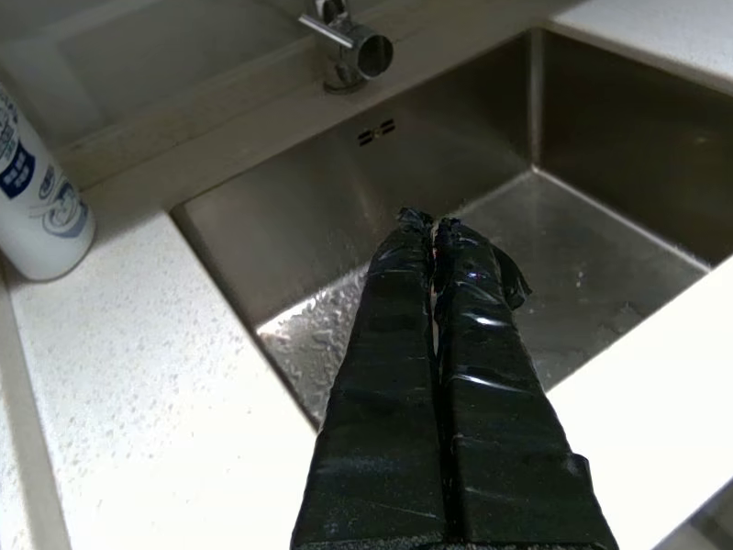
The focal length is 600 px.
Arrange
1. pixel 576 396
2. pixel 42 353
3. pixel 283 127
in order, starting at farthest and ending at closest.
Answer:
pixel 283 127
pixel 42 353
pixel 576 396

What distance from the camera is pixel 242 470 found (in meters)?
0.36

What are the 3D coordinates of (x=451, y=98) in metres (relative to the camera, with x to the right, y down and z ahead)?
(0.098, -0.202, 0.690)

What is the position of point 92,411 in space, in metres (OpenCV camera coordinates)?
(-0.192, 0.096, 0.416)

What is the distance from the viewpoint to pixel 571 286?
67.2 centimetres

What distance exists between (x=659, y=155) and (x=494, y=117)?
0.639 ft

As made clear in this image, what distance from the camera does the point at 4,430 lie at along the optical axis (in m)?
0.39

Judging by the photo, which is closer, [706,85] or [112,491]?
[112,491]

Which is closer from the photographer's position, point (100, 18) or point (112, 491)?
point (112, 491)

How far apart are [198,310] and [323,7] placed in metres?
0.34

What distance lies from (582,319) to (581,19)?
33.1 centimetres

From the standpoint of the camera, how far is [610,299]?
25.65 inches

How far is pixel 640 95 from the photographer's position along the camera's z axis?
0.63m

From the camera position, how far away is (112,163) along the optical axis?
617 millimetres

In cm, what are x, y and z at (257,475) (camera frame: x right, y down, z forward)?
(-6.6, 12.1, 36.0)

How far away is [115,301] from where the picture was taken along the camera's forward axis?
1.601 ft

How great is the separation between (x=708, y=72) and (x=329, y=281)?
448 mm

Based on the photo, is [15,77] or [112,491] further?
[15,77]

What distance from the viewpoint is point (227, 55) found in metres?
0.65

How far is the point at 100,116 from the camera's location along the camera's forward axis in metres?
0.61

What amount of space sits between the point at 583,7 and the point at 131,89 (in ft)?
1.65

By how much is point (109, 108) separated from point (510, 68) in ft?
1.47

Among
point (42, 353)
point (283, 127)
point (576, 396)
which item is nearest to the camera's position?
point (576, 396)
